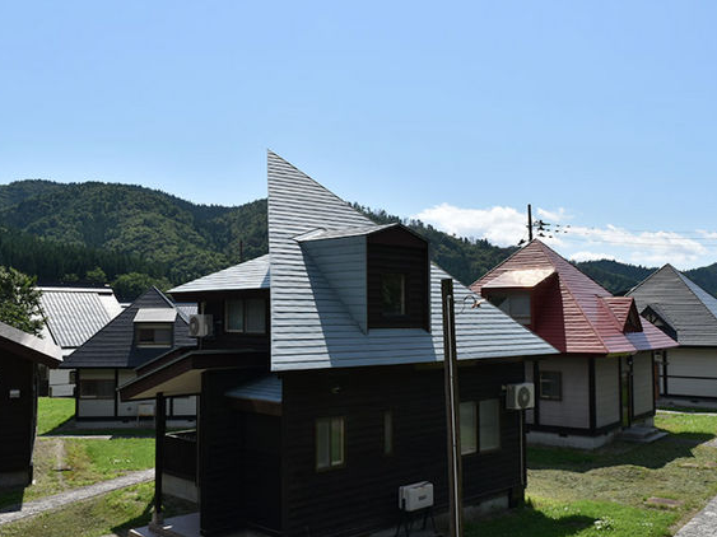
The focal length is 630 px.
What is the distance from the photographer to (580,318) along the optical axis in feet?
86.3

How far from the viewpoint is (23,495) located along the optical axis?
18764mm

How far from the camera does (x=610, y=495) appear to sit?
18751 millimetres

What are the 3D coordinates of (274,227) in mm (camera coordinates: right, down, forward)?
(-2201, -1081, 16362)

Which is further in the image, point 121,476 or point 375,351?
point 121,476

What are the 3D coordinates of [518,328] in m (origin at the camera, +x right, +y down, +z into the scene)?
(4.74, 1.79, 18.88)

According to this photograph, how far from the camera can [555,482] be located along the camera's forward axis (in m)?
20.4

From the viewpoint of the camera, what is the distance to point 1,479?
19298mm

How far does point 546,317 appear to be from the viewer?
27.1 meters

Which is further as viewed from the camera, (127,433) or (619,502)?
(127,433)

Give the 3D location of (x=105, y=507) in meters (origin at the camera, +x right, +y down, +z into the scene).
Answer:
(-7.08, 6.67, 17.43)

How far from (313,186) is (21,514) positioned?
1224 cm

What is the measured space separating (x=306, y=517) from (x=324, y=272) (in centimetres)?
561

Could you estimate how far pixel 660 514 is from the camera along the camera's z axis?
54.3 feet

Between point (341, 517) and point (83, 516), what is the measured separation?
7862 mm

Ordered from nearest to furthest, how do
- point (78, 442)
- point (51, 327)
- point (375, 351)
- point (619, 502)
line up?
point (375, 351), point (619, 502), point (78, 442), point (51, 327)

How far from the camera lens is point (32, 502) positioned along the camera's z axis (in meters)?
18.1

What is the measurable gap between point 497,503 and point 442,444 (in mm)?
2993

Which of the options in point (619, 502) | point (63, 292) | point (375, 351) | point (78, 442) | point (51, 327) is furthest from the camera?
point (63, 292)

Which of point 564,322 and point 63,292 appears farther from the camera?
point 63,292

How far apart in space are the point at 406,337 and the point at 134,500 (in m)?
9.32

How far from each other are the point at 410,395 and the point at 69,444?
17.4 metres

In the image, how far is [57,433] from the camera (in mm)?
28930
